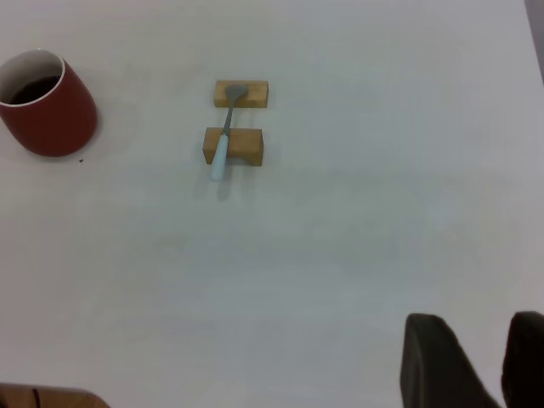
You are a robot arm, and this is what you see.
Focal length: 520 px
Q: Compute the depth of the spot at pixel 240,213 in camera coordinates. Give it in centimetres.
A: 53.1
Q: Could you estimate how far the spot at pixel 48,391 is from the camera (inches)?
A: 18.0
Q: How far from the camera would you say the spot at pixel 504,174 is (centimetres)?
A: 53.3
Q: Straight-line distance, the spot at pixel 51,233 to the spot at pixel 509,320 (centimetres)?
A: 44.7
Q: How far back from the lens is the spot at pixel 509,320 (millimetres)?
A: 461
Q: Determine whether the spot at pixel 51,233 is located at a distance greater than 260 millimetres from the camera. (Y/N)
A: Y
